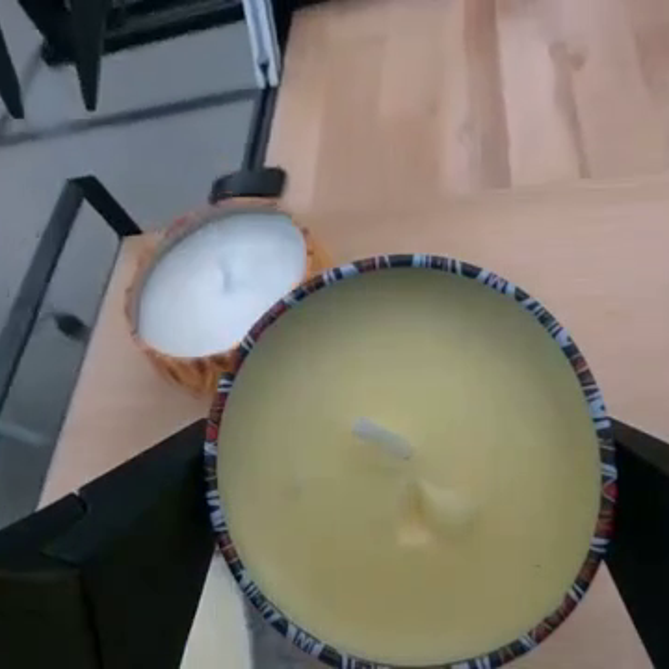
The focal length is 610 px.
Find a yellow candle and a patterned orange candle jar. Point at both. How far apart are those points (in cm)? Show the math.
Yellow candle: pixel (407, 463), depth ~ 8.5 cm
Patterned orange candle jar: pixel (235, 253), depth ~ 17.5 cm
Difference in the image plane ~ 5.8 cm
Depth difference = 17.5 - 8.5 = 9.0 cm
Distance = sqrt(difference in the image plane**2 + depth difference**2) = sqrt(5.8**2 + 9.0**2) = 10.7 cm
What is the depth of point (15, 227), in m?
1.925
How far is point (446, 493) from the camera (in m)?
0.082
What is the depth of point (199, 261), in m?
0.176
